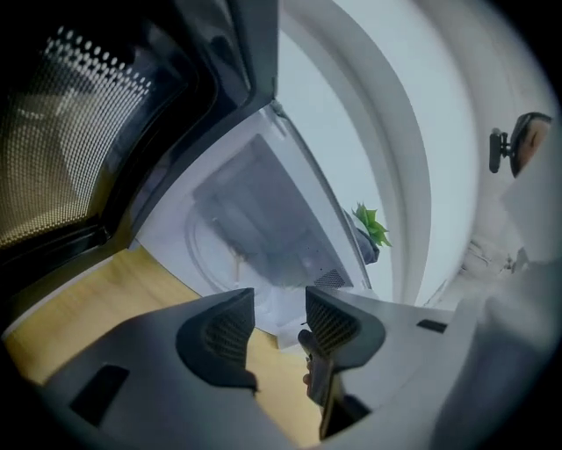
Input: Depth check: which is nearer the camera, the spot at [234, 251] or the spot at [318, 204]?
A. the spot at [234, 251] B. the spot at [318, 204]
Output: B. the spot at [318, 204]
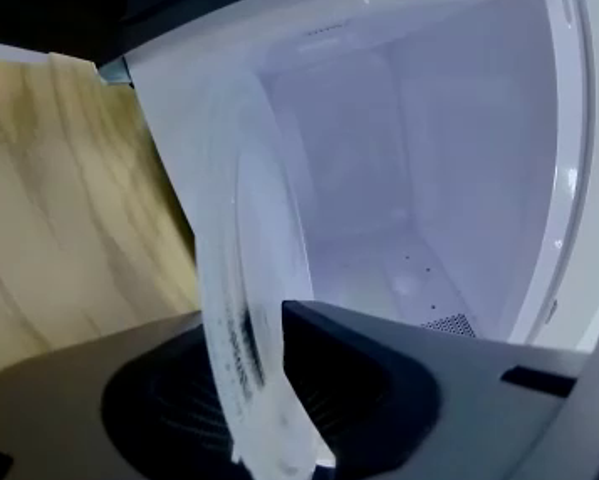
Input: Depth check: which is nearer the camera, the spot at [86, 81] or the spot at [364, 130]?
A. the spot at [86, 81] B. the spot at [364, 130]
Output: A. the spot at [86, 81]
